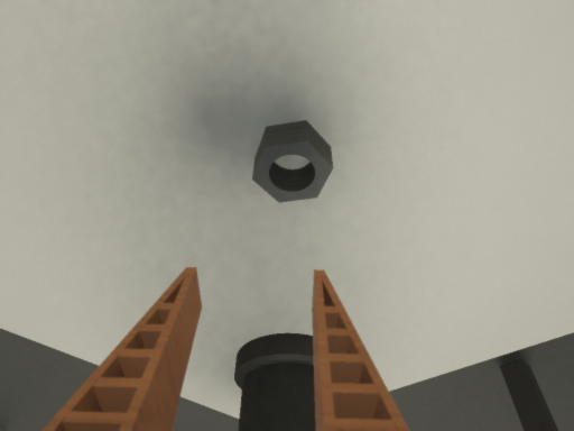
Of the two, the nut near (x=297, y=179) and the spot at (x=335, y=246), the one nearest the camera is the nut near (x=297, y=179).
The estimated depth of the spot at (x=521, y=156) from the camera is 19 cm.
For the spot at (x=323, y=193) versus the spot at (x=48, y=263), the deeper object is the spot at (x=48, y=263).
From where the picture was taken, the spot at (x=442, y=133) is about 18 cm away.
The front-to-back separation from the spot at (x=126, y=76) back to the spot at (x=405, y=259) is 8 cm.
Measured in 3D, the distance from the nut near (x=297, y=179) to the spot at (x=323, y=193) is 2 cm.
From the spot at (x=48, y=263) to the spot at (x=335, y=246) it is 18 cm.
